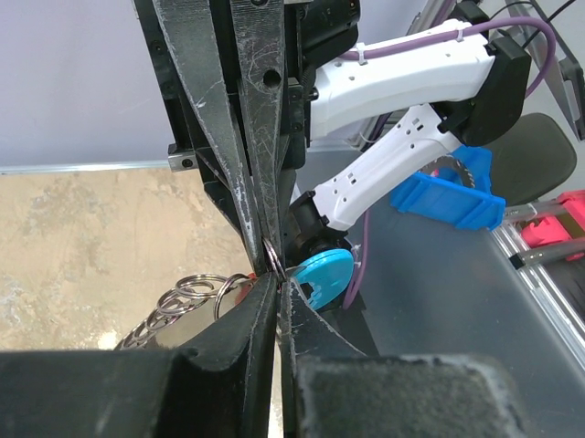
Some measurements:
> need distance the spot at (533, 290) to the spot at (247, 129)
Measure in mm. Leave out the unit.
807
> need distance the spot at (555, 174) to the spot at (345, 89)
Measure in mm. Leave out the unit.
1144
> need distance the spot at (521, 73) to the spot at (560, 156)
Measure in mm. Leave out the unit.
1066
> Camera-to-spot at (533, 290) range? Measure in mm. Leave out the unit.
742
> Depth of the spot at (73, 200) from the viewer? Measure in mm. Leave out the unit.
581
